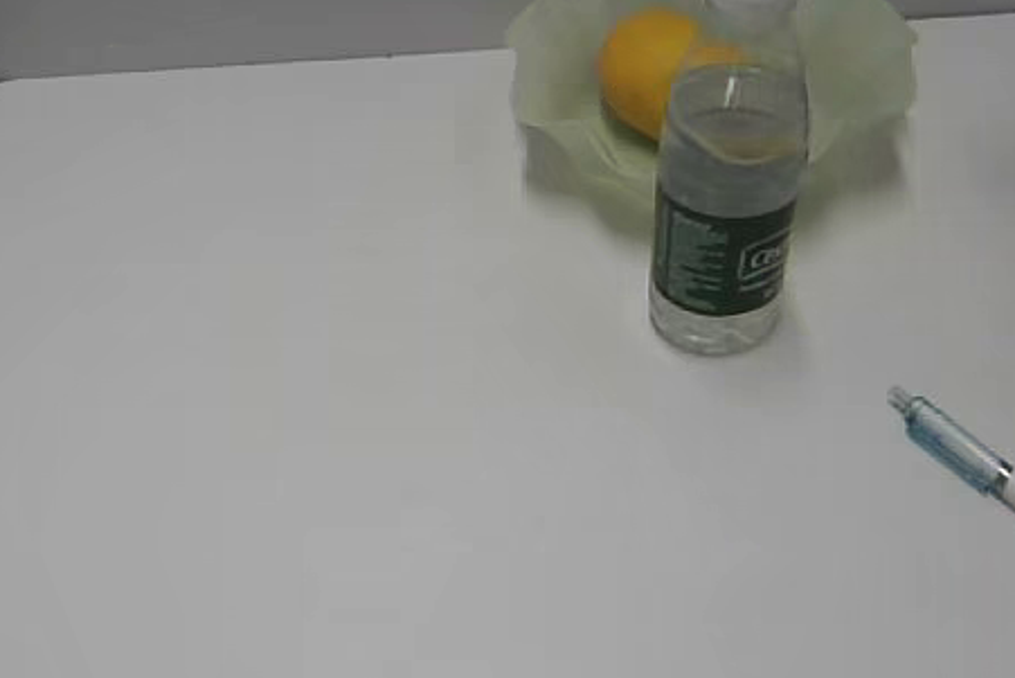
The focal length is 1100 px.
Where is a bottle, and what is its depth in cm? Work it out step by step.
Position in the image: (734, 127)
Opposite edges: (659, 157), (805, 168)
Size in the image = sqrt((805 - 659)^2 + (168 - 157)^2) = 146 px
Physical size ≈ 5.7 cm
Depth = focal length * physical size / size in the image = 1100 * 5.7 / 146 = 42.9 cm
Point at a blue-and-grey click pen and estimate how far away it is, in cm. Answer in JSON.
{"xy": [935, 431], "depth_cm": 45.6}
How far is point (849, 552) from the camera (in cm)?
42.6
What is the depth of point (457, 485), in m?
0.459
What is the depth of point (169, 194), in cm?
60.8
